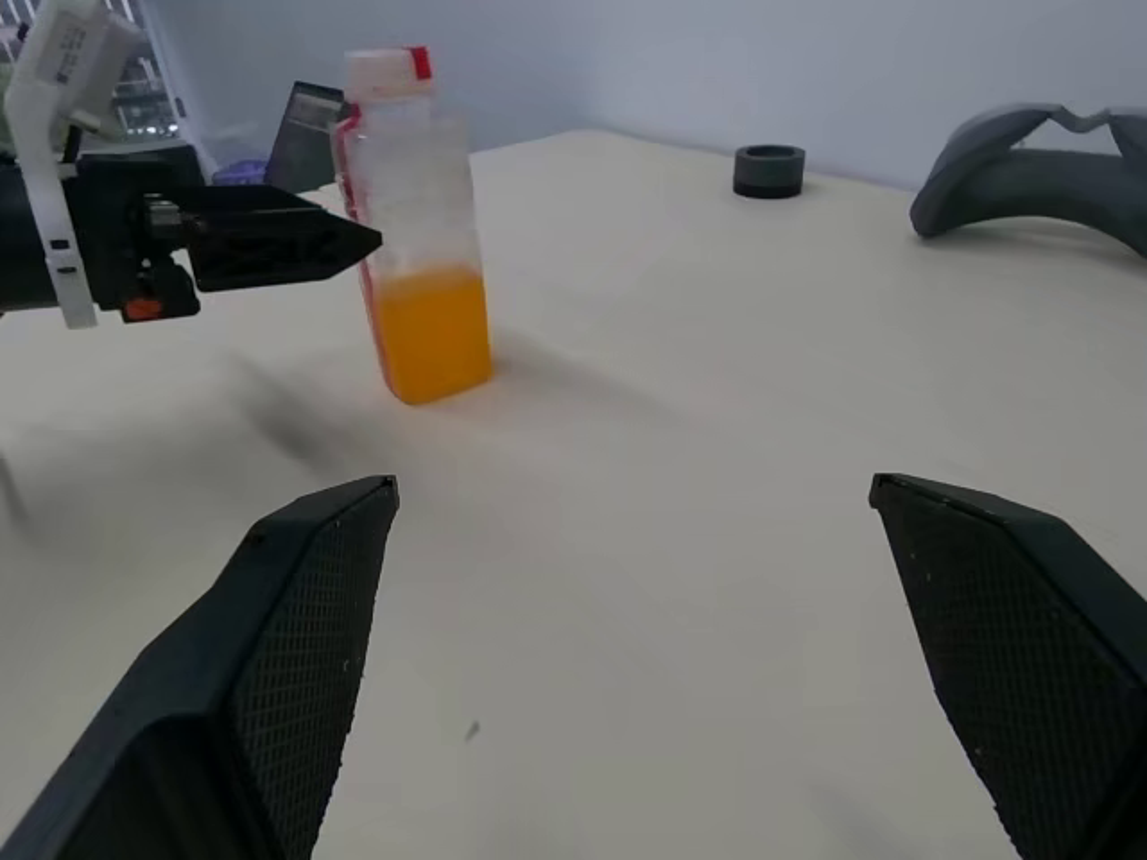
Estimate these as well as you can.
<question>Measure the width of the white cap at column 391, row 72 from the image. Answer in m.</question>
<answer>about 0.019 metres</answer>
